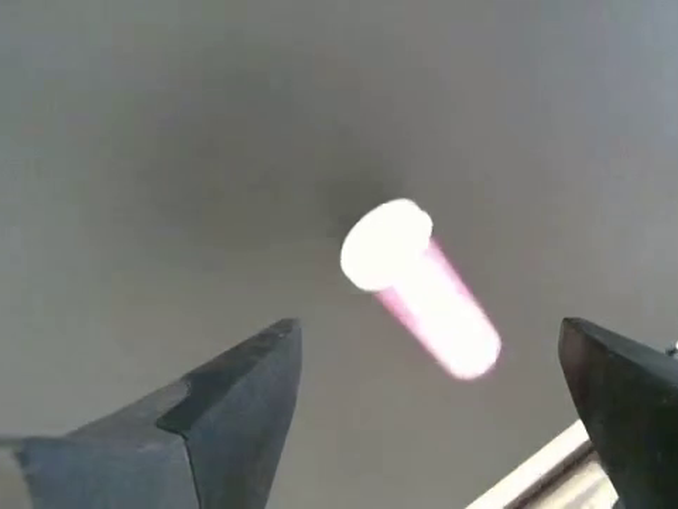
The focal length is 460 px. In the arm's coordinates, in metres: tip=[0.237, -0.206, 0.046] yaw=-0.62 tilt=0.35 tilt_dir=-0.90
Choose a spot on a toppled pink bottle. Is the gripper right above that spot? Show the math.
Toppled pink bottle: at (420, 289)
Going straight down, the gripper lands at: (386, 281)
Gap right in the picture ~ 0.012 m
Gap up in the picture ~ -0.006 m
Picture right, in the arm's axes = (cos(yaw), sin(yaw)) = (cos(-0.62), sin(-0.62)) = (0.814, -0.581)
Picture up, in the arm's axes = (-sin(yaw), cos(yaw)) = (0.581, 0.814)
Move = gap right * picture right + gap up * picture up = 0.012 * (0.814, -0.581) + (-0.006) * (0.581, 0.814) = (0.006, -0.012) m
New position = tip + move = (0.237, -0.206) + (0.006, -0.012) = (0.243, -0.218) m
Distance to move = sqrt(0.006**2 + (-0.012)**2) = 0.013 m
Lined up (within 0.02 m)? 0.013 < 0.02, so yes
